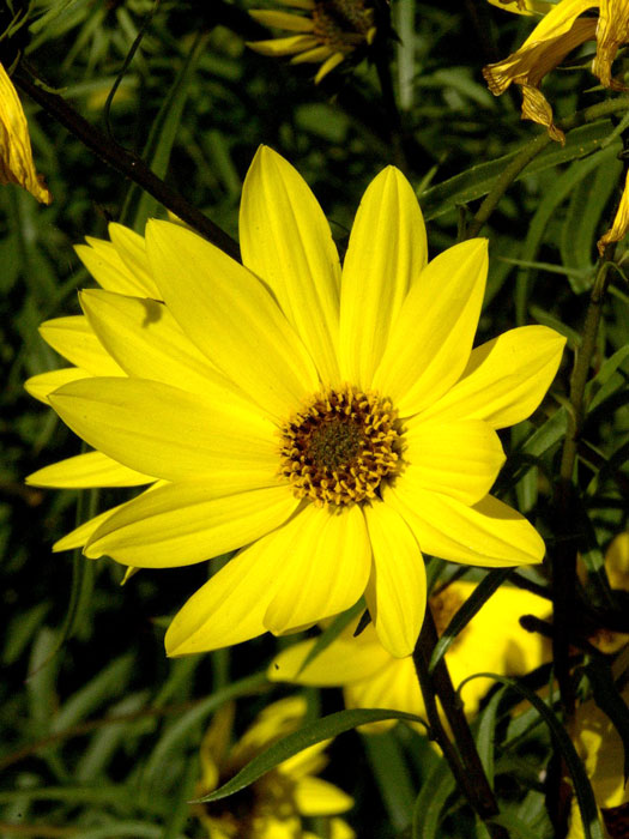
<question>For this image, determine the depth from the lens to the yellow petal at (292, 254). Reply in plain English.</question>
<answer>Approximately 22.1 cm.</answer>
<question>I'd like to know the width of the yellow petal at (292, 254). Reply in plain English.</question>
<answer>About 1.4 cm across.</answer>
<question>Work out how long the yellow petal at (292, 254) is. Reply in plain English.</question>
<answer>About 3.7 cm.</answer>
